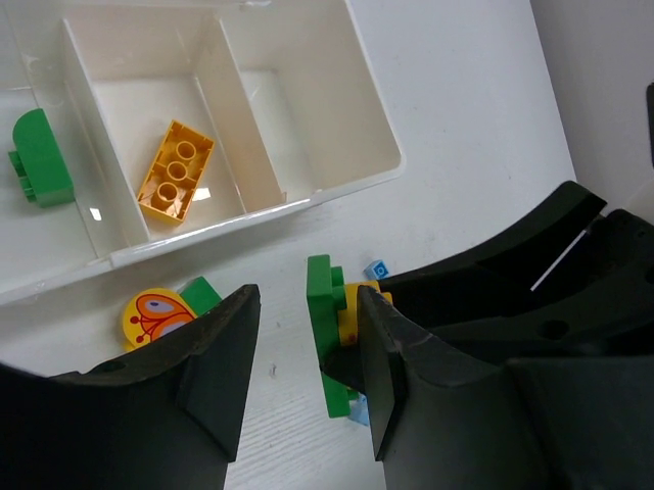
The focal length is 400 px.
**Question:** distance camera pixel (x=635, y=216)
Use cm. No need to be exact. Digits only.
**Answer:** 15

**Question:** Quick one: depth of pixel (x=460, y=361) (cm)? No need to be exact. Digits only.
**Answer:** 8

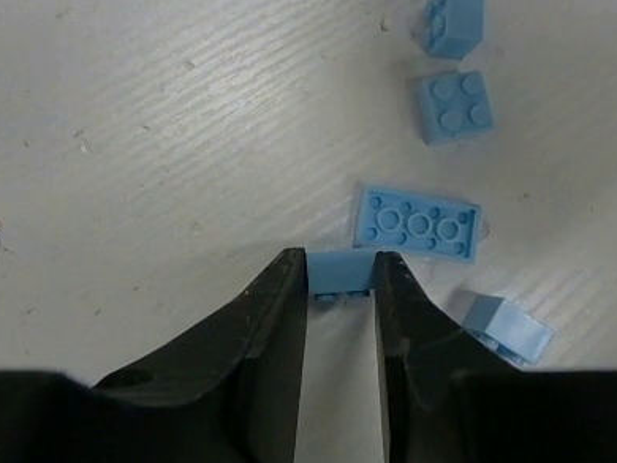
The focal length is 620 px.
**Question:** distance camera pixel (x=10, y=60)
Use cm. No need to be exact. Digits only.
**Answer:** 15

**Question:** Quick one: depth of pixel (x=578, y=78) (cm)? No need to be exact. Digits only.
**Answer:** 17

